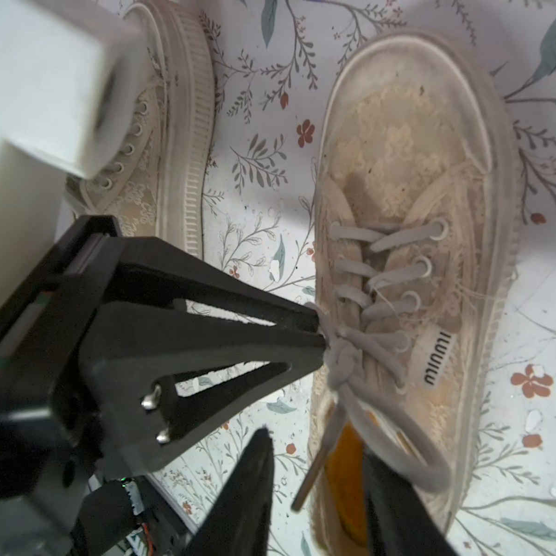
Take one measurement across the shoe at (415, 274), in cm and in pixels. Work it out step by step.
Physical size ≈ 15.5 cm
Endpoints: (410, 481), (422, 31)
Size in the image = √((422 − 410)² + (481 − 31)²) = 450 px
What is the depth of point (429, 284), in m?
0.130
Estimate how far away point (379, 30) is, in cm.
19.0
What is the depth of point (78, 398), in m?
0.087
